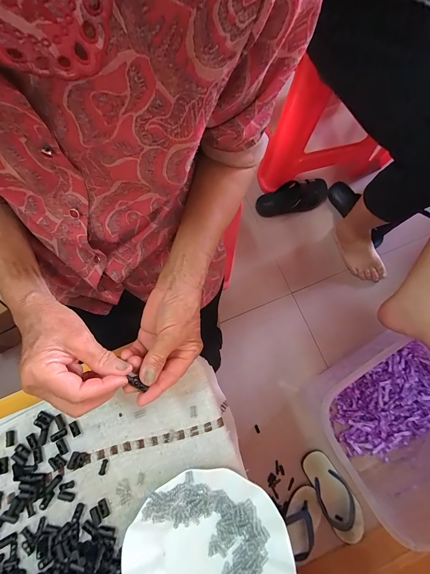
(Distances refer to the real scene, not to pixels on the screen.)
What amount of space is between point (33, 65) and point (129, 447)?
0.385 metres

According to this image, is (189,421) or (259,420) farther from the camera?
(259,420)

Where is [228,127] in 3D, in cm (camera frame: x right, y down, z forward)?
(1.3, -15.7, 27.3)

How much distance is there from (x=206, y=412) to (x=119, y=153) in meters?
0.315

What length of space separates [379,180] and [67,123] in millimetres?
661

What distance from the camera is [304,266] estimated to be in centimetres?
92.6

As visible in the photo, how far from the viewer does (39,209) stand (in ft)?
1.019

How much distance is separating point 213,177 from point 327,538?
0.940 meters

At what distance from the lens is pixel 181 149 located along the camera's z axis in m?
0.242

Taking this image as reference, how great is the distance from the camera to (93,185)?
30.8 cm

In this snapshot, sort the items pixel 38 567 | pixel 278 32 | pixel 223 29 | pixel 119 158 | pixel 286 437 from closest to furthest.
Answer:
pixel 223 29 → pixel 278 32 → pixel 119 158 → pixel 38 567 → pixel 286 437

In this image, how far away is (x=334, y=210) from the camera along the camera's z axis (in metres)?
0.939

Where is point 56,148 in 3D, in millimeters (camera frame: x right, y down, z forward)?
(-141, -124, 247)

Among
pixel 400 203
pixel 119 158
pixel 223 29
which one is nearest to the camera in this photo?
pixel 223 29

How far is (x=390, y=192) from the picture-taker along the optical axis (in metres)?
0.619

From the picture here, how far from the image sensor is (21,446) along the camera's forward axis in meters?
0.345

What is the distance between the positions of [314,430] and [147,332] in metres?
0.692

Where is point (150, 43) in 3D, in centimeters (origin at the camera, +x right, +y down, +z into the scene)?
(-4.3, -16.0, 18.2)

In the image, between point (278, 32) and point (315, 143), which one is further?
point (315, 143)

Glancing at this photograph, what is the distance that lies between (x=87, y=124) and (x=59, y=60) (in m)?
0.056

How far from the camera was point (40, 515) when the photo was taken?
332 millimetres

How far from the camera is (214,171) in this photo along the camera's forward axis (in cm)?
35.3

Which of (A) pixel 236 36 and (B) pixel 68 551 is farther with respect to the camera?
(B) pixel 68 551
